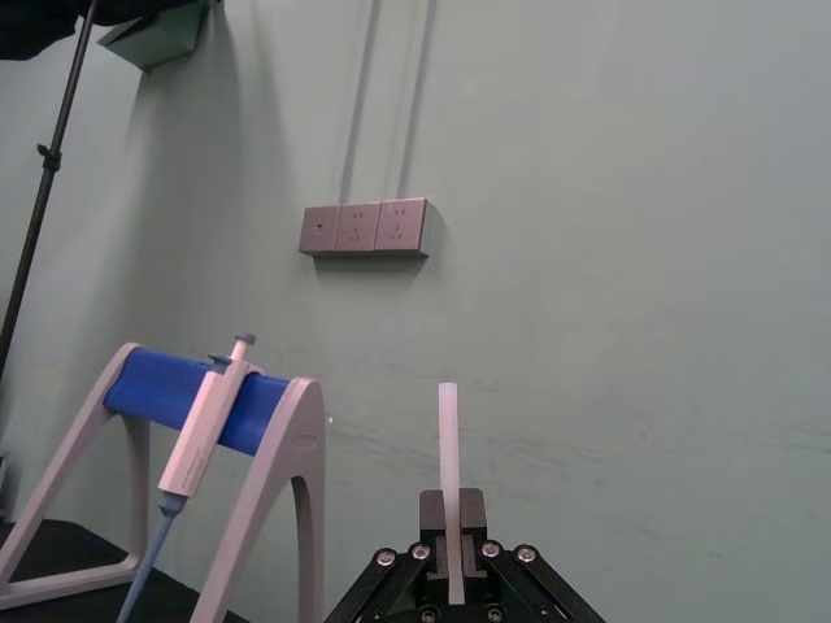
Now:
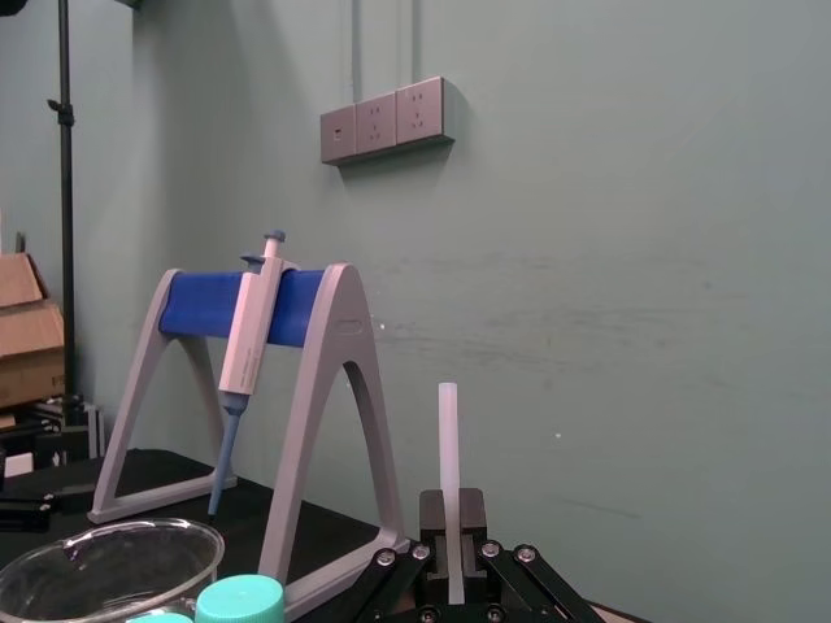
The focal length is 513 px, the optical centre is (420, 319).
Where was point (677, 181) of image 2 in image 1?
[624, 333]
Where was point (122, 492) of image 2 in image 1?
[20, 576]
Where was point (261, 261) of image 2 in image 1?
[227, 362]
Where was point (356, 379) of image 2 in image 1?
[301, 494]
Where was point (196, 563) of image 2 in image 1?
out of view
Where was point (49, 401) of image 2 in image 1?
out of view
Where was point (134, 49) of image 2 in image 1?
[135, 108]
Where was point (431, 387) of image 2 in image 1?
[370, 490]
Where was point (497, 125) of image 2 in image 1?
[470, 251]
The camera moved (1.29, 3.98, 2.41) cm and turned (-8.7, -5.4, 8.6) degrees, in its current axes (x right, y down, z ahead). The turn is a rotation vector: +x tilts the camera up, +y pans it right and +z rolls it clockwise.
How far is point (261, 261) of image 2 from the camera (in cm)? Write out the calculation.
Same point in image 1: (227, 362)
Lens distortion: small
Without the rotation = (227, 362) rotated by (8.7, 5.4, -8.6) degrees = (284, 308)
Parallax in y = 308 - 261 = 47 px
Pixels from centre = 308 - 319 = -11 px
Depth = (focal length * move down - pixels from centre * move ahead) / parallax = (513 * 3.98 - (-11) * 2.41) / 47 = (2041.74 - (-26.51)) / 47 = 2068.25 / 47 = 44.0 cm
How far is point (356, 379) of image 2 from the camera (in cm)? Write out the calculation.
Same point in image 1: (301, 494)
Lens distortion: small
Without the rotation = (301, 494) rotated by (8.7, 5.4, -8.6) degrees = (375, 420)
Parallax in y = 420 - 379 = 41 px
Pixels from centre = 420 - 319 = 101 px
Depth = (focal length * move down - pixels from centre * move ahead) / parallax = (513 * 3.98 - 101 * 2.41) / 41 = (2041.74 - 243.41) / 41 = 1798.33 / 41 = 43.9 cm
